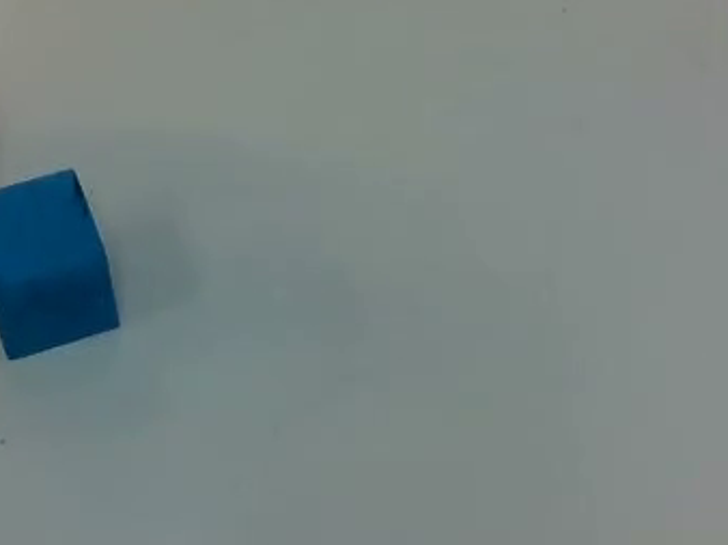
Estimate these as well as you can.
Question: So how far away from us is point x=22, y=350 in this picture in mm? Tell me briefly.
Answer: Somewhere near 527 mm.

Question: How far from the camera would you say point x=74, y=390 is in mm? Tell me briefly.
Answer: 523 mm or so.

Question: What distance is point x=683, y=98 from the camera at in mm? Tell me briefly.
Answer: It's roughly 634 mm from the lens.

